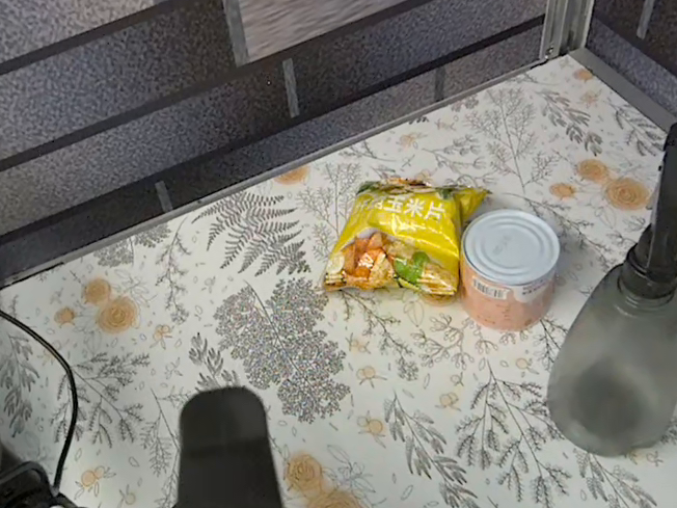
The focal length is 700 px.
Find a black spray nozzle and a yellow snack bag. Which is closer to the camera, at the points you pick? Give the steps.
Black spray nozzle: pixel (651, 271), depth ≈ 41.2 cm
Yellow snack bag: pixel (402, 228), depth ≈ 61.7 cm
Comparison: 41.2 < 61.7
Answer: black spray nozzle
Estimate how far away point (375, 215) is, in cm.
63.4
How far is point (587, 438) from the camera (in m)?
0.508
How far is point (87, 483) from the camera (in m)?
0.569
